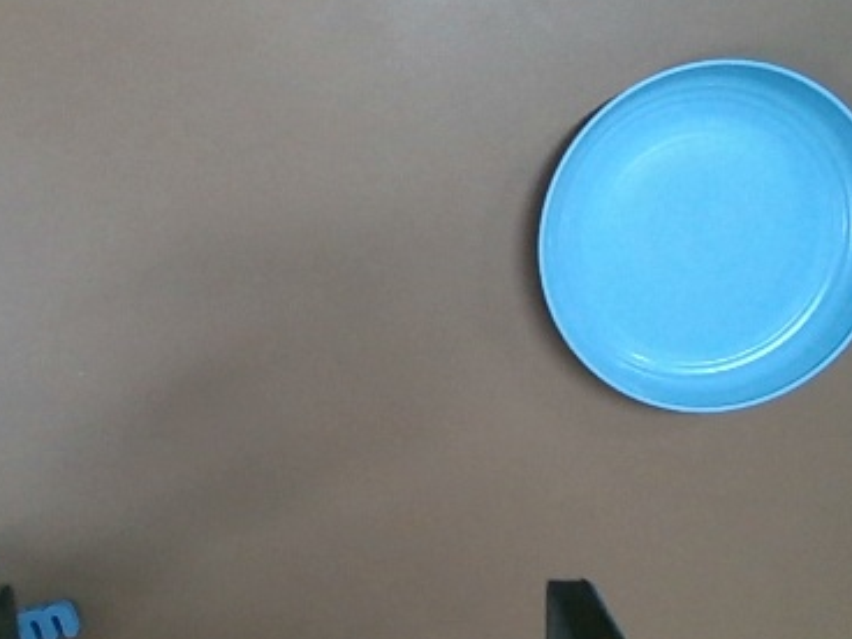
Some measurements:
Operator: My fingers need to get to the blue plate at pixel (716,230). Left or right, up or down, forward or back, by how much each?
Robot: Right 0.229 metres, then up 0.042 metres, then forward 0.355 metres
